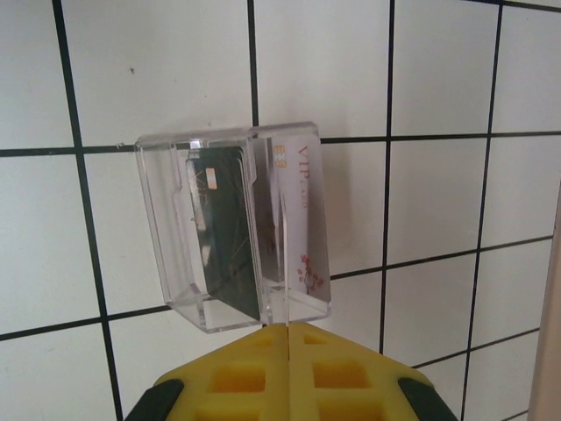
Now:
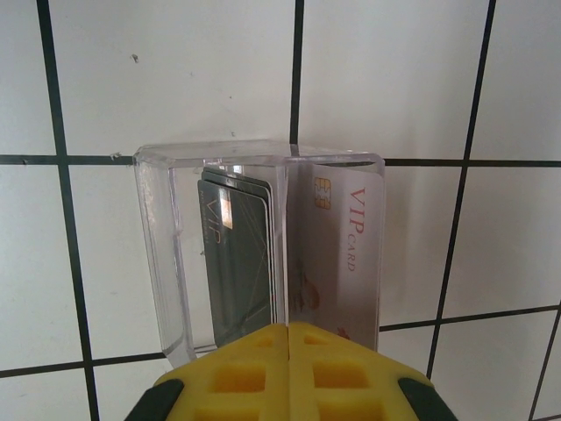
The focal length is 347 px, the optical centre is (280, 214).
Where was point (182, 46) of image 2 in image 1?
[167, 60]
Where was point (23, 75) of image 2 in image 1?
[47, 87]
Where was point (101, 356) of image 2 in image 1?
[115, 311]
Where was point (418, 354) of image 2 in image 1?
[372, 297]
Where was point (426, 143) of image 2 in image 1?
[356, 125]
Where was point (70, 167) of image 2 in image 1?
[85, 155]
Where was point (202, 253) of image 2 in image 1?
[192, 219]
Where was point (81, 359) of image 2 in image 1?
[98, 315]
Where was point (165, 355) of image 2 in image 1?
[169, 307]
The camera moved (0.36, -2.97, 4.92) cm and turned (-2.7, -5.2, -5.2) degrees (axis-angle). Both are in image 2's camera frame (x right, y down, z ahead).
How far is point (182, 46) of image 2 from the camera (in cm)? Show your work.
Same point in image 1: (167, 60)
Lens distortion: small
Without the rotation = (167, 60) rotated by (2.7, 5.2, 5.2) degrees = (214, 36)
Disparity in x = 214 - 182 = 32 px
Pixels from centre = 214 - 280 = -66 px
Depth = (focal length * move right - pixels from centre * move ahead) / disparity = (347 * 0.36 - (-66) * 4.92) / 32 = (124.92 - (-324.72)) / 32 = 449.64 / 32 = 14.1 cm
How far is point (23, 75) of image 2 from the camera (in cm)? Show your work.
Same point in image 1: (47, 87)
Lens distortion: small
Without the rotation = (47, 87) rotated by (2.7, 5.2, 5.2) degrees = (99, 57)
Disparity in x = 99 - 23 = 76 px
Pixels from centre = 99 - 280 = -181 px
Depth = (focal length * move right - pixels from centre * move ahead) / disparity = (347 * 0.36 - (-181) * 4.92) / 76 = (124.92 - (-890.52)) / 76 = 1015.44 / 76 = 13.4 cm
